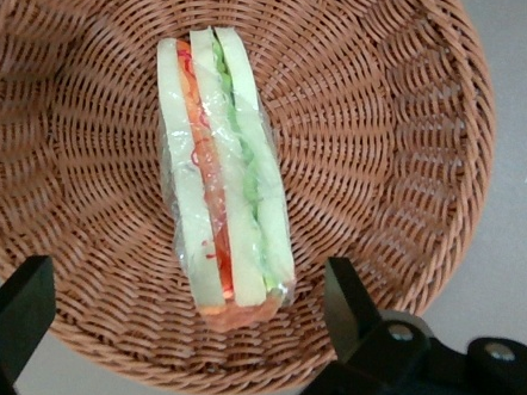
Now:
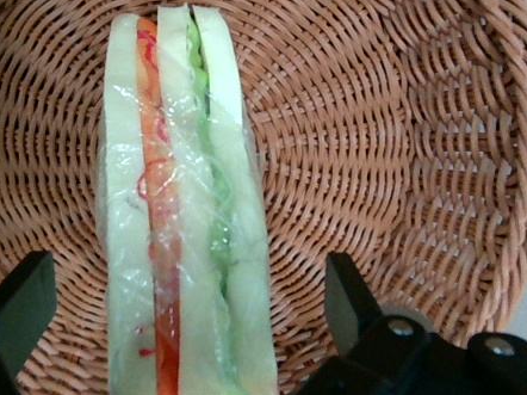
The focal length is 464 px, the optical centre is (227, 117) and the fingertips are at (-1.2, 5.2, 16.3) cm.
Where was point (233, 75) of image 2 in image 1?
[249, 76]
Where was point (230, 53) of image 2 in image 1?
[245, 59]
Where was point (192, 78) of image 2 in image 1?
[220, 80]
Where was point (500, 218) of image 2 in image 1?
[458, 161]
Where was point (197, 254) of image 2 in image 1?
[236, 196]
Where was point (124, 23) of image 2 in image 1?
[167, 45]
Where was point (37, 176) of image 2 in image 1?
[111, 164]
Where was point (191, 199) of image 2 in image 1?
[228, 162]
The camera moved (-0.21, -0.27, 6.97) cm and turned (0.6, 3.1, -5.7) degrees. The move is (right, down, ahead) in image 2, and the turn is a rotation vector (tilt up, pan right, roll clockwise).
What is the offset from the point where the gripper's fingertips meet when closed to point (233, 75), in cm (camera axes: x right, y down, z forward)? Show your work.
Same point in image 1: (249, 76)
Lens distortion: small
With the camera's turn undone = (249, 76) rotated by (-0.6, -3.1, 5.7) degrees = (228, 82)
Parallax in y = 82 - 75 = 7 px, too small to triangulate
Depth by eye ~ 17.5 cm
Right of the camera = (x - centre x) * depth / focal length = (233 - 227) * 17.5 / 464 = 0.2 cm
Down from the camera = (y - centre y) * depth / focal length = (75 - 117) * 17.5 / 464 = -1.6 cm
Offset = (right, down, depth) - fingertips = (0.2, -1.6, 17.5) - (-1.2, 5.2, 16.3) = (1.4, -6.8, 1.2) cm
If I closed now, would that point be between the fingertips? no
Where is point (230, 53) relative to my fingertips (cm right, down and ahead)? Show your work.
Same point in image 1: (245, 59)
Lens distortion: small, but there's too little parallax to triangulate reliably
Depth by eye ~ 18.1 cm
Right of the camera = (x - centre x) * depth / focal length = (230 - 227) * 18.1 / 464 = 0.1 cm
Down from the camera = (y - centre y) * depth / focal length = (53 - 117) * 18.1 / 464 = -2.5 cm
Offset = (right, down, depth) - fingertips = (0.1, -2.5, 18.1) - (-1.2, 5.2, 16.3) = (1.3, -7.7, 1.8) cm
If I closed now, would that point be between the fingertips? no
